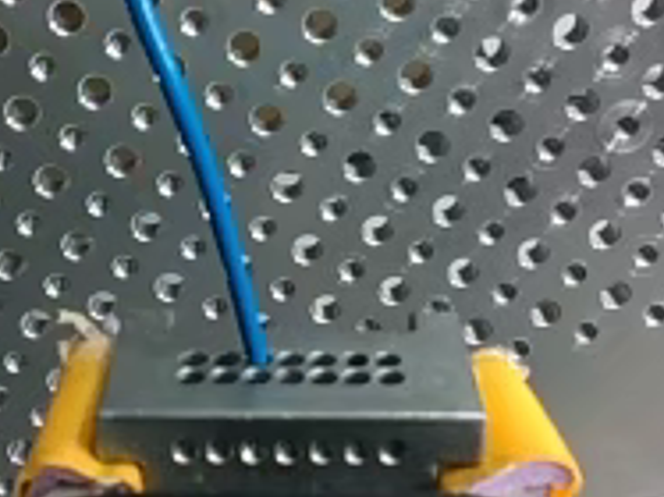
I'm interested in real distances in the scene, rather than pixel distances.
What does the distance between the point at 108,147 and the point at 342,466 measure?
0.18 meters

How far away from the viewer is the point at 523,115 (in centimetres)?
28.3

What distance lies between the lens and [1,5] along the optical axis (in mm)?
258

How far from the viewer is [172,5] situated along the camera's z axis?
0.26m

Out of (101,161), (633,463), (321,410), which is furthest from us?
(633,463)

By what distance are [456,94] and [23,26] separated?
11.3 centimetres

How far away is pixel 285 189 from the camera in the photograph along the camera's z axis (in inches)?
11.52

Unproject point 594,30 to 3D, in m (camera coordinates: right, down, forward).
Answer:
(0.066, -0.055, 0.274)

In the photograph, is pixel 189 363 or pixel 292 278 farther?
pixel 292 278

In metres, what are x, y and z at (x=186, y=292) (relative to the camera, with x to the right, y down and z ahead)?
(-0.041, 0.012, 0.298)

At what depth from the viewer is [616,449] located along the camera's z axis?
0.34 meters

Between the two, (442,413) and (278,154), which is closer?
(442,413)

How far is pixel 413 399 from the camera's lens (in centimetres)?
11.3

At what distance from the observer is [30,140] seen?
0.28 meters

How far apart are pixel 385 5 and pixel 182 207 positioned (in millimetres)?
76

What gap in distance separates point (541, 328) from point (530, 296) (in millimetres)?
11

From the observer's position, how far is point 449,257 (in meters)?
0.30

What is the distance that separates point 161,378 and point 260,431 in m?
0.01

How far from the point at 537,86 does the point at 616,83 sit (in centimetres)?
2.0

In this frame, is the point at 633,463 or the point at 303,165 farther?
the point at 633,463

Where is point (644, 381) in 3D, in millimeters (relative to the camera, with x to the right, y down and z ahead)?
(93, 39, 325)

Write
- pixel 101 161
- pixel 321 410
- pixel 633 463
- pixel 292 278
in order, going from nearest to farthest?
1. pixel 321 410
2. pixel 101 161
3. pixel 292 278
4. pixel 633 463

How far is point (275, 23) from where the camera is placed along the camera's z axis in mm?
266
